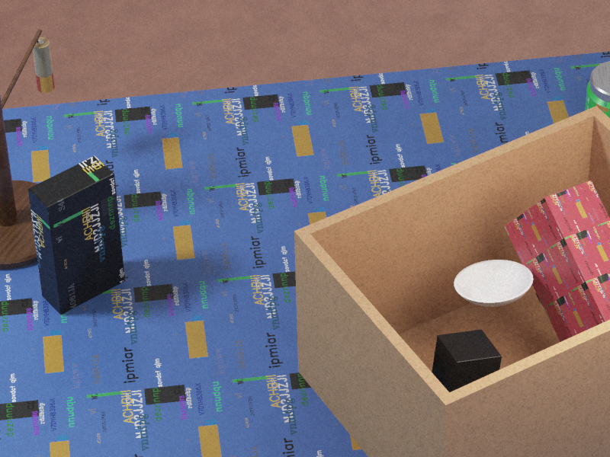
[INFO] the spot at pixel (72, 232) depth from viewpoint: 269 cm.
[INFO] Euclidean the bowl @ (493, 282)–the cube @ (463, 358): 14 cm.
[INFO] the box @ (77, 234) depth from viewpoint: 270 cm.
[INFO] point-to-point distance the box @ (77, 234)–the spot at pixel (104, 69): 148 cm.
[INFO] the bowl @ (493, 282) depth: 261 cm.
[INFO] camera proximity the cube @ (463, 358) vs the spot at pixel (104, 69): The cube @ (463, 358).
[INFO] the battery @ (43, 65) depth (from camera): 281 cm.
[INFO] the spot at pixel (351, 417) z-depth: 259 cm.
